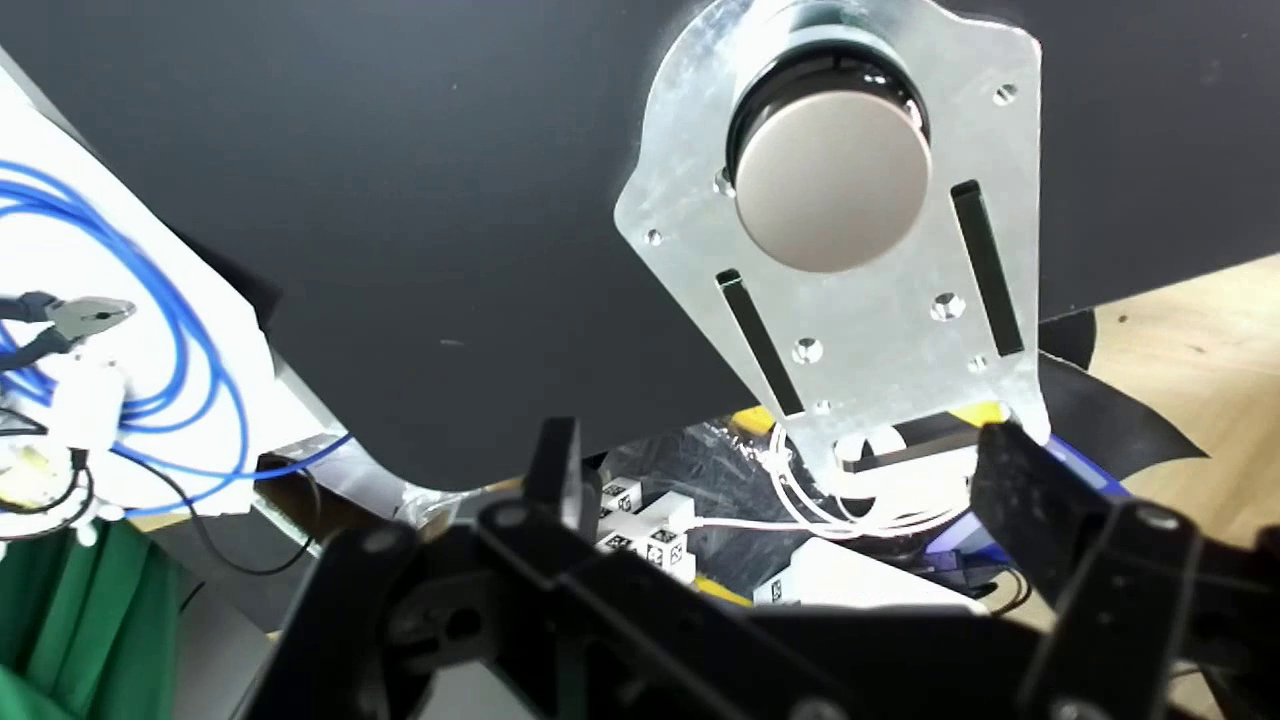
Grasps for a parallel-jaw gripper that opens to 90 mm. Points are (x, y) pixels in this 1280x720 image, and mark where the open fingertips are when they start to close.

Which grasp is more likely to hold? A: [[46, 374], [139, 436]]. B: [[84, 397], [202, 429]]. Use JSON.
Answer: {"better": "A", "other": "finger_hits_object"}

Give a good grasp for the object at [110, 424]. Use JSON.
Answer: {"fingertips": [[47, 390], [136, 419]]}

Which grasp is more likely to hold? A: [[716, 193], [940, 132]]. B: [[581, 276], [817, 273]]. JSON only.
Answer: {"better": "A", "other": "slips"}

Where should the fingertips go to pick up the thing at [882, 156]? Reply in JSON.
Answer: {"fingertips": [[697, 174], [952, 120]]}

